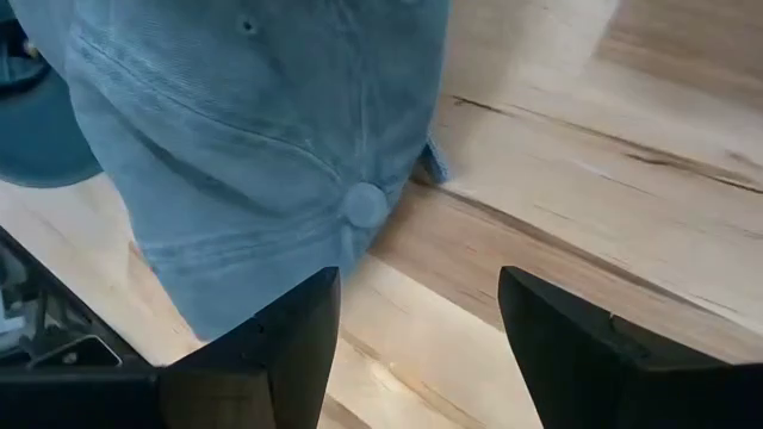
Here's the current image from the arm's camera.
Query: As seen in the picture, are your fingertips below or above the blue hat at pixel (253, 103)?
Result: below
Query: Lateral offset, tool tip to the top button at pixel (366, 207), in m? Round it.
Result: 0.02 m left
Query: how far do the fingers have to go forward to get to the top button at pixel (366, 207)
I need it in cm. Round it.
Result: 4 cm
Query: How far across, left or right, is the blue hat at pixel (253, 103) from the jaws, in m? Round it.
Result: 0.06 m left
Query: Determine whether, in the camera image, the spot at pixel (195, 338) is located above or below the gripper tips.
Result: below
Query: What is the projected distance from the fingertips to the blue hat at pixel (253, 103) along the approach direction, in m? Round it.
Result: 0.04 m
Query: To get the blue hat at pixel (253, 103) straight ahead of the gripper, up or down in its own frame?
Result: up
